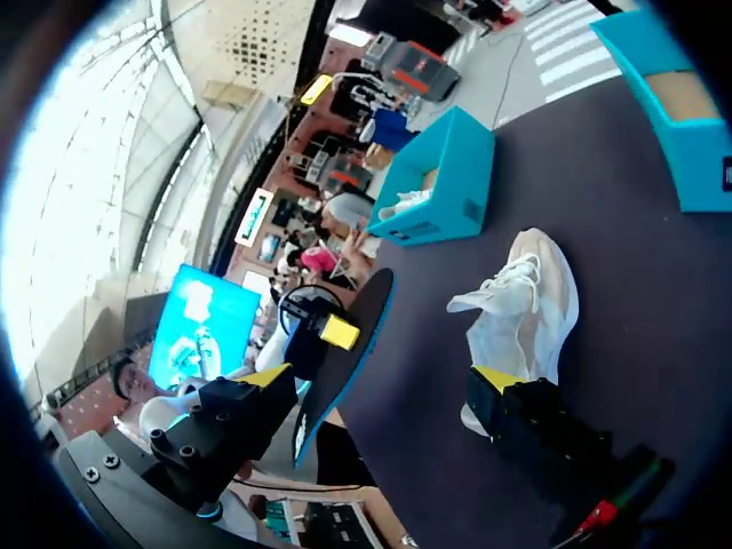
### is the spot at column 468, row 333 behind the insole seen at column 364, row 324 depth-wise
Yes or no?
Yes

